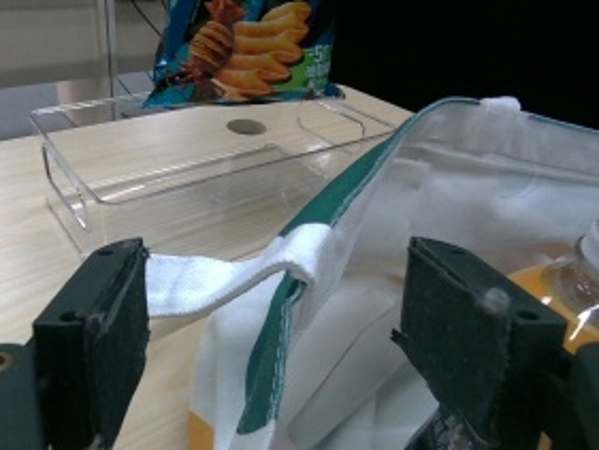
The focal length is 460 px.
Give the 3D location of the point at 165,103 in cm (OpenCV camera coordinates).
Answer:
(-11.1, -10.1, 37.3)

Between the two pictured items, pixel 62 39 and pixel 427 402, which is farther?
pixel 62 39

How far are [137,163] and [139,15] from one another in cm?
132.5

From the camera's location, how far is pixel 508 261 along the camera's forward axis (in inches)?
11.63

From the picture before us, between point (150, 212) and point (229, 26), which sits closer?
point (150, 212)

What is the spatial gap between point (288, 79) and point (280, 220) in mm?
114

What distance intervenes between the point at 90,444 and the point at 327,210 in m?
0.115

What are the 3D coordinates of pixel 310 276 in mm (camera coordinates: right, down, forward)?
(3, 15, 133)

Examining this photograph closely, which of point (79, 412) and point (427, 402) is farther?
point (427, 402)

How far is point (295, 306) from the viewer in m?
0.132

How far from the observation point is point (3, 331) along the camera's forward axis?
24.6 centimetres

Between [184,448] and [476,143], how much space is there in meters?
0.218

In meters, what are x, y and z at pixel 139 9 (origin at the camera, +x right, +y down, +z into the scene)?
(-0.537, -0.725, 1.506)

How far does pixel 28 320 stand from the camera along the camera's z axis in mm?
256

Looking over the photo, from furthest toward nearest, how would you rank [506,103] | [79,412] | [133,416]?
1. [506,103]
2. [133,416]
3. [79,412]

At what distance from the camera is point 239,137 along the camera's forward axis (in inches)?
20.72

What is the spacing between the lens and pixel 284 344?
0.411ft

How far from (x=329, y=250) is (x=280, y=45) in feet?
0.854

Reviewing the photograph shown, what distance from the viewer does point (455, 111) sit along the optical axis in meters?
0.236

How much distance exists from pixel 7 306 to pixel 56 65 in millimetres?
1451

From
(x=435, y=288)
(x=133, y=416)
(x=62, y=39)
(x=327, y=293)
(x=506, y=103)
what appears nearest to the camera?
(x=435, y=288)

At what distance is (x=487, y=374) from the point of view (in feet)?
0.257

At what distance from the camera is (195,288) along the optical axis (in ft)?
0.471
